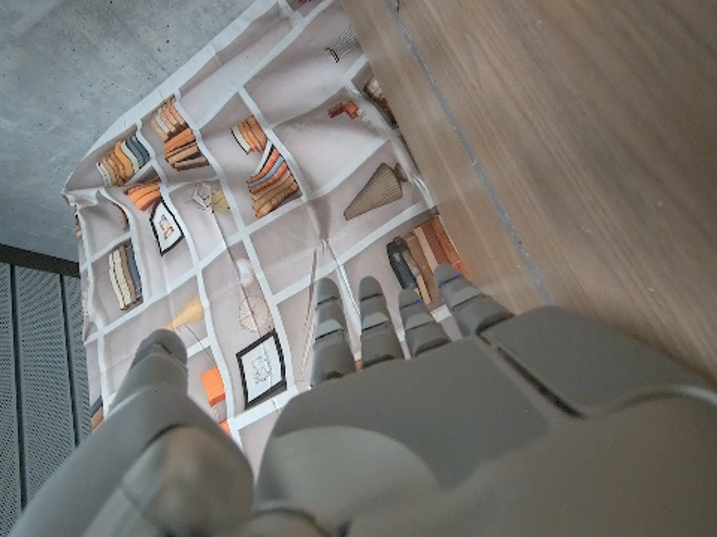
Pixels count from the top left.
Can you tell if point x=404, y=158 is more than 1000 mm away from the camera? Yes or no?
no
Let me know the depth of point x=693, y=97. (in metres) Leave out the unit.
0.12
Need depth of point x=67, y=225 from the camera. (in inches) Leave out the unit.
51
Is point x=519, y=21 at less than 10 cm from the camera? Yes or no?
no
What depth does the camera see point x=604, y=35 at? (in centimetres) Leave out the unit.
14
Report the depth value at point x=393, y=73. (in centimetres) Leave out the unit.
51
